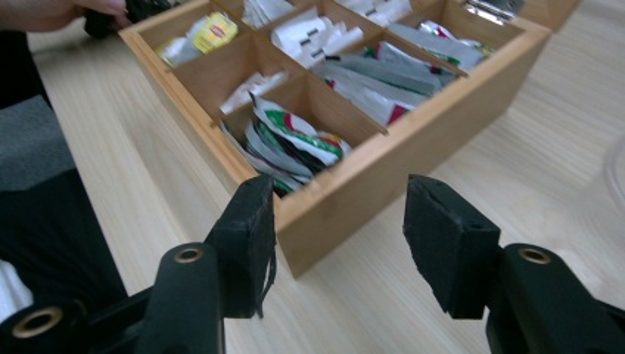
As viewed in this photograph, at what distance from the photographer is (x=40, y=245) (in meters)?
0.296

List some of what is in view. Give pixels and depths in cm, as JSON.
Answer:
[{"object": "tea bags", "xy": [291, 139], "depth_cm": 17.0}, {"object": "yellow-tagged bag", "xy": [210, 30], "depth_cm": 24.7}]

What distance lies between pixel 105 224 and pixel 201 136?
12.5cm

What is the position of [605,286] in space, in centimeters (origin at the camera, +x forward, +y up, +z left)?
(18.9, -6.5, -17.4)

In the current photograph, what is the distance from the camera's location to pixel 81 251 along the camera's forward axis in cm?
30.2

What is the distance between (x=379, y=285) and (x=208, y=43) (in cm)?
21.5

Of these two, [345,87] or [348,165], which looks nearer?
[348,165]

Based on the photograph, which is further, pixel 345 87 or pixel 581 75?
pixel 581 75

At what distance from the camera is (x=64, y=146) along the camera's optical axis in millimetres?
1208

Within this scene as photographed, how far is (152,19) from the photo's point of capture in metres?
0.263

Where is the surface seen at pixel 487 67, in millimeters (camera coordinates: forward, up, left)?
(196, 68, -108)

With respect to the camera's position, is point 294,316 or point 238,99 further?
point 238,99

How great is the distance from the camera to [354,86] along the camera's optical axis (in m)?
0.205

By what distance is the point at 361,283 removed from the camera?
0.659 feet

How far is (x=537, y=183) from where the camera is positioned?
232mm

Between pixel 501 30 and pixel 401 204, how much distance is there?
0.471 feet

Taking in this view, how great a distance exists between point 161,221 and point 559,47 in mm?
403

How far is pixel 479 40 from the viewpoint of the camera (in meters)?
0.242
